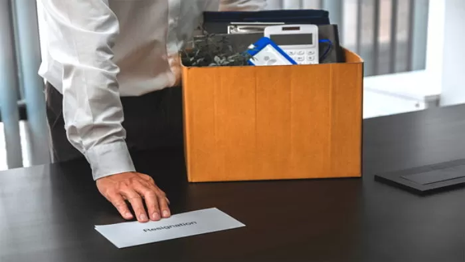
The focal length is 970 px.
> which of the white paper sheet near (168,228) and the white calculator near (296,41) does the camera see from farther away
Probably the white calculator.
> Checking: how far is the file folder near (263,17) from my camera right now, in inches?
I'd estimate 81.8 in.
